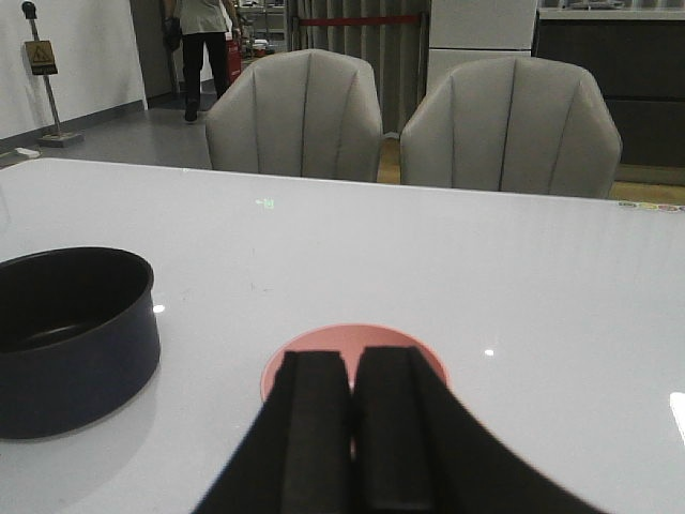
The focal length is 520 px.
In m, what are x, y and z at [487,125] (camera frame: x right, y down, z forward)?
(0.345, -0.294, 1.291)

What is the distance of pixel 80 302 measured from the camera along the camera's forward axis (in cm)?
54.0

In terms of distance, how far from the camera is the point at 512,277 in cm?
62.9

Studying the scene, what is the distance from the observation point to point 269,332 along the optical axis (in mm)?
538

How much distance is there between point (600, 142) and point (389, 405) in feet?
3.98

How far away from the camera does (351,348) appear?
17.78 inches

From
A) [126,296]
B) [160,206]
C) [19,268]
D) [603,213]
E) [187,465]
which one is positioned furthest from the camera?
[160,206]

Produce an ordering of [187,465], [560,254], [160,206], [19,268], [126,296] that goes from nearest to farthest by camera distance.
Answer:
[187,465] → [19,268] → [126,296] → [560,254] → [160,206]

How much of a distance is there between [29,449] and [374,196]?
615mm

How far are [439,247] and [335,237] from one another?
0.15 metres

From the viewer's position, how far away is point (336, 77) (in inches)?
53.95

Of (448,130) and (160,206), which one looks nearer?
(160,206)

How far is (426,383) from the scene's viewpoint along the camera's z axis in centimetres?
10.0

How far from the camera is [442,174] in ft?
4.24

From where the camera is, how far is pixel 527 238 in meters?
0.73

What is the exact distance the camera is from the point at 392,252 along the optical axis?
69.9 cm

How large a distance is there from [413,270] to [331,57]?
0.94 meters

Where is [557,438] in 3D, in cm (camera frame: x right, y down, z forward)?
(16.2, 14.9, 40.8)

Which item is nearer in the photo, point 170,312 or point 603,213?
point 170,312

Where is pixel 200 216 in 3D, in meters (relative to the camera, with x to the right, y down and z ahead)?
(-0.230, -0.045, 0.827)

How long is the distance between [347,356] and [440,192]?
1.687 feet

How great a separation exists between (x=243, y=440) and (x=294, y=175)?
4.578ft

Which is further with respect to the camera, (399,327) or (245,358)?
(399,327)
